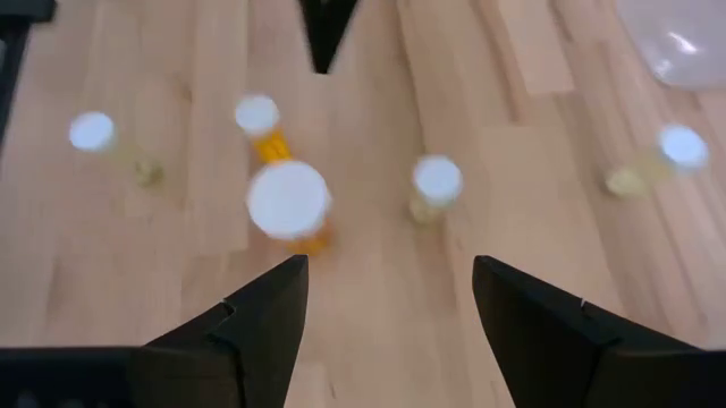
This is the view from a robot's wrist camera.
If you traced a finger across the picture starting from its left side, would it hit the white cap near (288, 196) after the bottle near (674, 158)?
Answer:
No
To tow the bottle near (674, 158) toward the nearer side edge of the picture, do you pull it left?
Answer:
No
